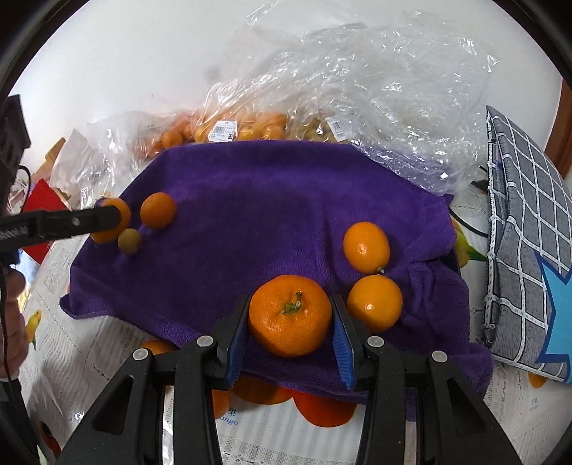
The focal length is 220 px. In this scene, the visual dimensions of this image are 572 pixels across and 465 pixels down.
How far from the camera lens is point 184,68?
28.9 centimetres

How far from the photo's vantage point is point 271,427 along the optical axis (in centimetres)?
9.7

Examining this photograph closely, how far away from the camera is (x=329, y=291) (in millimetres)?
144

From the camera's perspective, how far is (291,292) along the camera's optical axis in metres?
0.100

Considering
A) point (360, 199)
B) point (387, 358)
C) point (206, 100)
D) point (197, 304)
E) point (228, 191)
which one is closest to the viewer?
point (387, 358)

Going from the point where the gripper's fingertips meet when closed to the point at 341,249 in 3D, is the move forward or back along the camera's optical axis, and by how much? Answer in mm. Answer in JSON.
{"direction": "forward", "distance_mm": 34}

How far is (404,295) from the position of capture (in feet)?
0.436

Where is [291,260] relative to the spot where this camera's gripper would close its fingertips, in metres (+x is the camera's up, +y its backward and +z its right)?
(0.024, -0.034, 0.000)

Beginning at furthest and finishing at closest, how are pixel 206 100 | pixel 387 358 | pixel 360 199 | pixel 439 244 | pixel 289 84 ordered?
pixel 206 100 → pixel 289 84 → pixel 360 199 → pixel 439 244 → pixel 387 358

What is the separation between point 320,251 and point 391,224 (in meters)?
0.069

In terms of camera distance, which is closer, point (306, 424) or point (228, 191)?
point (306, 424)

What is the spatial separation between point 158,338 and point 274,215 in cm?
13.7

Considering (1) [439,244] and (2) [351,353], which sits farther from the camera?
(1) [439,244]

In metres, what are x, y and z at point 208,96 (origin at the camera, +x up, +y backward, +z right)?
(0.257, -0.303, -0.143)

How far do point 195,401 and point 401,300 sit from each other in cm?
11.1

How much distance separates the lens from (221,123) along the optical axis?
0.296 meters

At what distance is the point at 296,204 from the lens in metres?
0.200

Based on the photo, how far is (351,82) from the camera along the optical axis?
0.206 meters

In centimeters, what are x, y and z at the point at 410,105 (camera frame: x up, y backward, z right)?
(14.7, -17.5, 12.8)

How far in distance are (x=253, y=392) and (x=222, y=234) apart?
0.131 m

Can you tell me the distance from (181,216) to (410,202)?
0.224m

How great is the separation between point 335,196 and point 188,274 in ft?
0.486

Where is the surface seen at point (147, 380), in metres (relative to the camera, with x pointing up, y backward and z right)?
(-0.045, -0.051, -0.047)

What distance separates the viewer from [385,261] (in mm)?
134

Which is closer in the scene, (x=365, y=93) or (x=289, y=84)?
(x=365, y=93)

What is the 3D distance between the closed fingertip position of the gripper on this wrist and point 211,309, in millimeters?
60

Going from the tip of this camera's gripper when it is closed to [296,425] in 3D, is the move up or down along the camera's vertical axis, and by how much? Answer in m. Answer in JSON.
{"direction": "down", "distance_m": 0.070}
